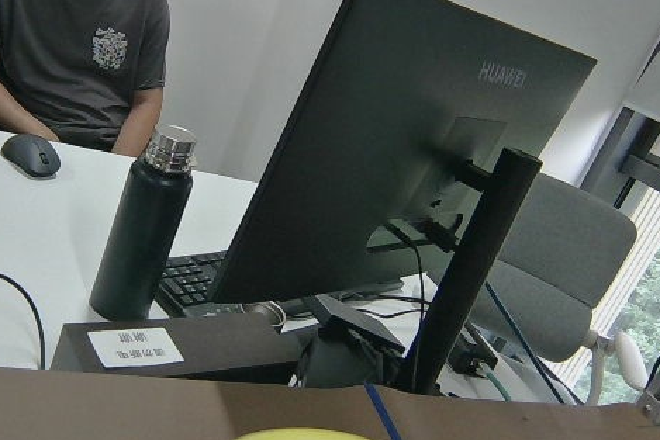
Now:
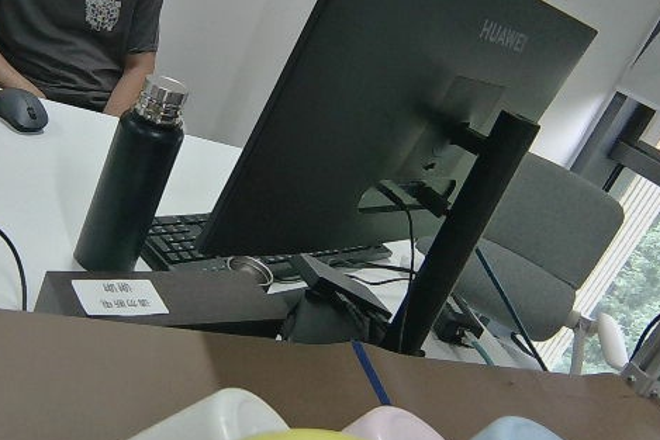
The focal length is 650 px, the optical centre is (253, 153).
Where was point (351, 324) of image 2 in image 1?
[364, 361]
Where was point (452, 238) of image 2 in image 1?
[461, 273]
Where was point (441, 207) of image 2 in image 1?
[449, 242]
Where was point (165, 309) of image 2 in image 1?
[180, 357]
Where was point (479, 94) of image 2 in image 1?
[480, 132]
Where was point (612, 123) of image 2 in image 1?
[621, 137]
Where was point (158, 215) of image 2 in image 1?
[170, 258]
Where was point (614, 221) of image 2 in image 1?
[626, 238]
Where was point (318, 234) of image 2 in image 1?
[328, 275]
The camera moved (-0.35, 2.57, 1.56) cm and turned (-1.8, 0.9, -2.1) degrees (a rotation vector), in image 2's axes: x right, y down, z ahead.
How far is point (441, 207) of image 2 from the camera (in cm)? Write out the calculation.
In image 1: (449, 242)
Lens distortion: small
Corrected for the turn = (449, 242) rotated by (1.8, -0.9, 2.1) degrees = (434, 228)
Parallax in y = 228 - 207 = 21 px
Pixels from centre = 228 - 153 = 75 px
Depth = (focal length · move down - pixels from centre · move ahead) / parallax = (650 · 2.57 - 75 · 1.56) / 21 = (1670.5 - 117) / 21 = 1553.5 / 21 = 74.0 cm
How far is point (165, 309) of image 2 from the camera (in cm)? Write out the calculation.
In image 1: (180, 357)
Lens distortion: small
Corrected for the turn = (180, 357) rotated by (1.8, -0.9, 2.1) degrees = (163, 332)
Parallax in y = 332 - 309 = 23 px
Pixels from centre = 332 - 153 = 179 px
Depth = (focal length · move down - pixels from centre · move ahead) / parallax = (650 · 2.57 - 179 · 1.56) / 23 = (1670.5 - 279.24) / 23 = 1391.26 / 23 = 60.5 cm
